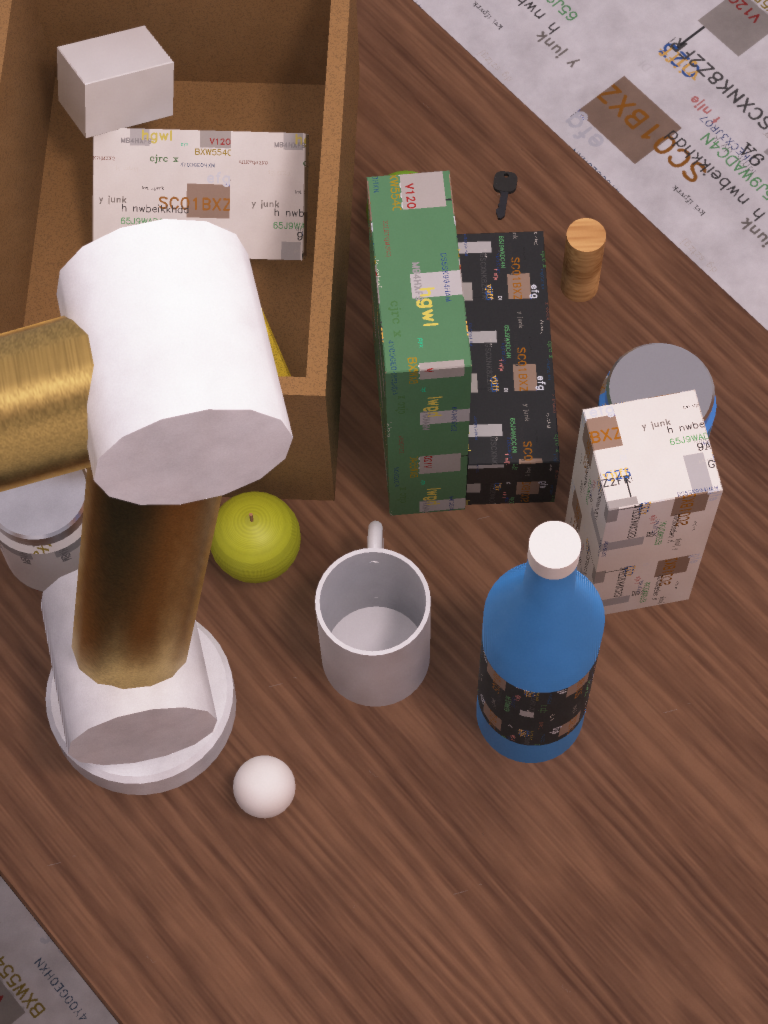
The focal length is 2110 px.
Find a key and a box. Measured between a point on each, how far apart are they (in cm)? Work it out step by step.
Key: pixel (504, 190), depth ≈ 166.4 cm
Box: pixel (115, 81), depth ≈ 156.4 cm
Gap in the image plane ≈ 30.1 cm
Depth gap = 166.4 − 156.4 = 10.0 cm
Straight-line distance = √(gap in the image plane² + depth gap²) = √(30.1² + 10.0²) = 31.7 cm
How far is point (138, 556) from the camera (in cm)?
117.6
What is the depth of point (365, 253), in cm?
164.7
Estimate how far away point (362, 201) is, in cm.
166.7
